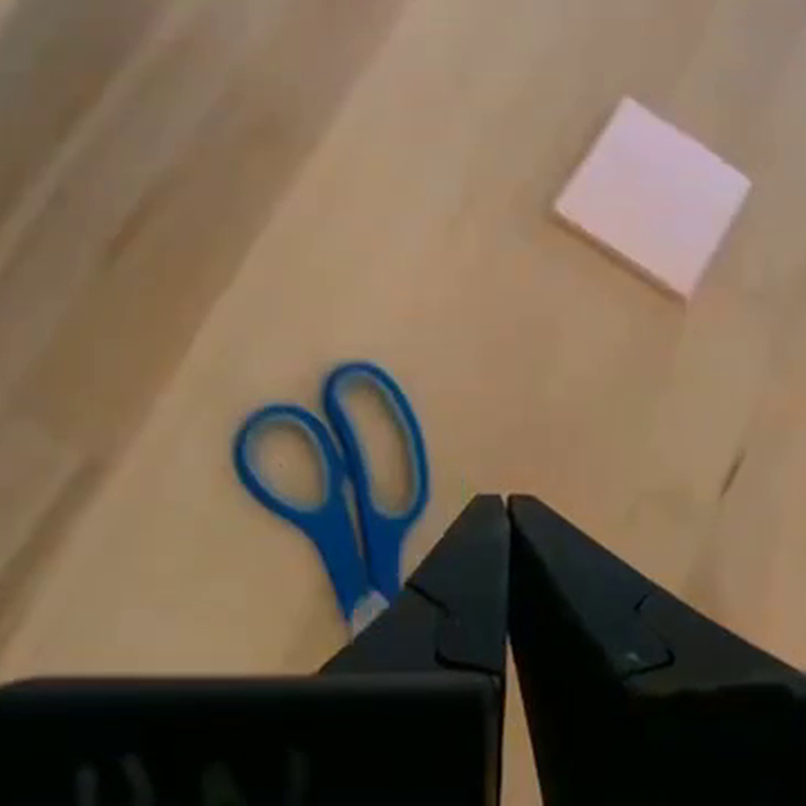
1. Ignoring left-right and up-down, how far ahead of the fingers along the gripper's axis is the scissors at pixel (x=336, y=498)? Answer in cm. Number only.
16.4
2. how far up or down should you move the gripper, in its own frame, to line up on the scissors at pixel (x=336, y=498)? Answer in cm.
7.7 down
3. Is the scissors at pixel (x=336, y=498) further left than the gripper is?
Yes.
